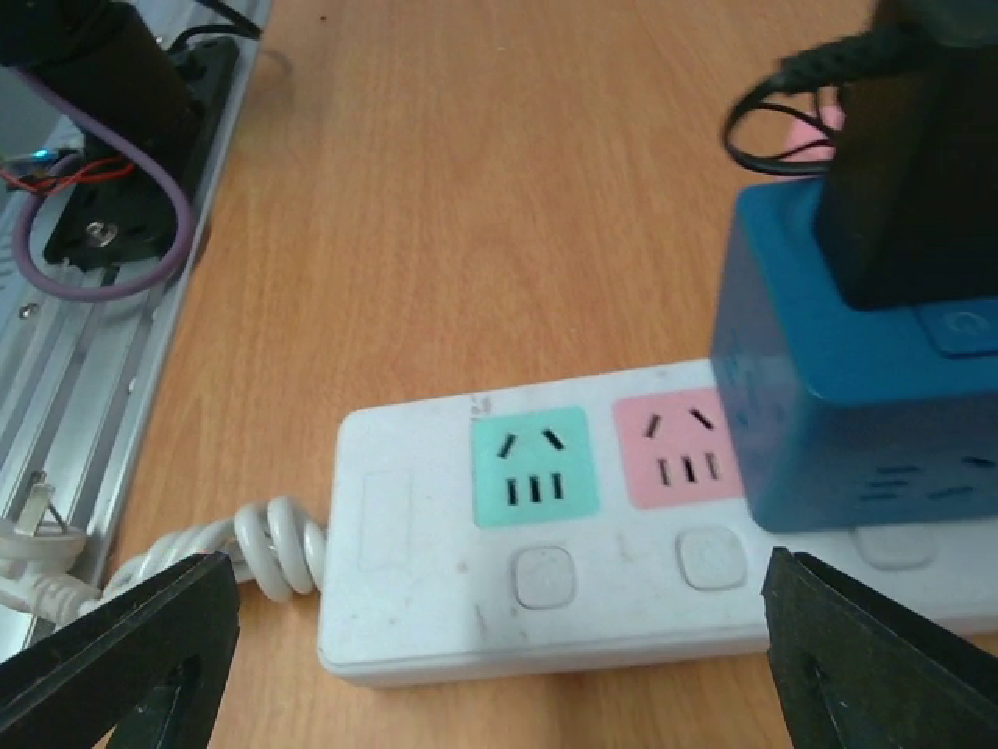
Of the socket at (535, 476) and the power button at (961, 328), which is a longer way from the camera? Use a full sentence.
As for the socket at (535, 476) and the power button at (961, 328), the farther away is the socket.

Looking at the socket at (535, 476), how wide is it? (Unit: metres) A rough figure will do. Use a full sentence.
The socket at (535, 476) is approximately 0.03 metres in width.

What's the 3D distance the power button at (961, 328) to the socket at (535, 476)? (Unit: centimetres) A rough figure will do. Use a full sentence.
As the crow flies, the power button at (961, 328) to the socket at (535, 476) is 10 centimetres.

